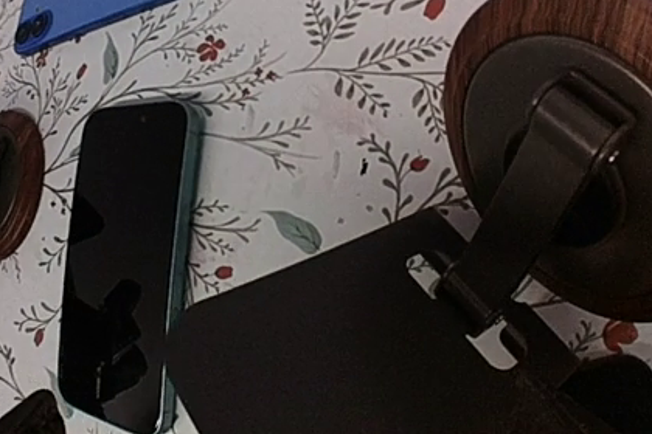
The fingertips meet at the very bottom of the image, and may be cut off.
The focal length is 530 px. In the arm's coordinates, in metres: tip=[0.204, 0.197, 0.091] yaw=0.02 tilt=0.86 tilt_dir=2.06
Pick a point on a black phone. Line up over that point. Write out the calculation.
Black phone: pixel (134, 185)
Going straight down, the gripper lands at: (333, 404)
Offset right in the picture ≈ -0.111 m
Offset up in the picture ≈ 0.077 m
Picture right, in the arm's axes = (cos(yaw), sin(yaw)) = (cos(0.02), sin(0.02)) = (1.000, 0.020)
Picture up, in the arm's axes = (-sin(yaw), cos(yaw)) = (-0.020, 1.000)
Move = offset right × picture right + offset up × picture up = -0.111 × (1.000, 0.020) + 0.077 × (-0.020, 1.000) = (-0.113, 0.075) m
New position = tip + move = (0.204, 0.197) + (-0.113, 0.075) = (0.091, 0.272) m
Distance to move = √((-0.113)² + 0.075²) = 0.136 m
Lined up to begin with (within 0.02 m)? 0.136 ≥ 0.02, so no
